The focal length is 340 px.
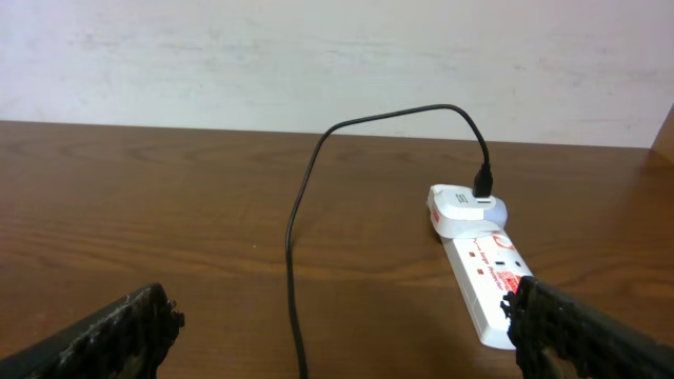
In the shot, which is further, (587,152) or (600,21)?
(587,152)

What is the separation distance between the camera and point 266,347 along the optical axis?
261 mm

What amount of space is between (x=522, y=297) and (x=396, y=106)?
0.54 metres

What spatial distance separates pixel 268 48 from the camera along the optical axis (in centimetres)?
55.0

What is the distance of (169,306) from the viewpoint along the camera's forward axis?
3.79 inches

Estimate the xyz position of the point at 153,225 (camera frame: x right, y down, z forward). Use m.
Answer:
(-0.205, 0.043, 0.386)

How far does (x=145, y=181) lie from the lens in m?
0.47

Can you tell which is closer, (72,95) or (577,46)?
(577,46)

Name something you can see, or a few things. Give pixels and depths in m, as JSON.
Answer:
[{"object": "white adapter", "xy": [461, 205], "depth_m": 0.329}, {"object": "charger", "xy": [290, 247], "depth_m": 0.357}]

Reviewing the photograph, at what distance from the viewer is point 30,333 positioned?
268 mm

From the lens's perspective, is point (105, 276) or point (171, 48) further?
point (171, 48)

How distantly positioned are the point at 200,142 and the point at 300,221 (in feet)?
0.94

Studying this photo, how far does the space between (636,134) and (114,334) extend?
0.81m

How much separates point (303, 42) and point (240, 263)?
37.2 centimetres

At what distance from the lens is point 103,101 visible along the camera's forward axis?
1.971 ft

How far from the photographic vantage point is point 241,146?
22.28 inches

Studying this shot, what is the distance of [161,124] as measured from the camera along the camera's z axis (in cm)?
62.2

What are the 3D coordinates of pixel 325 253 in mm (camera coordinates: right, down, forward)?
(-8, 67, 351)
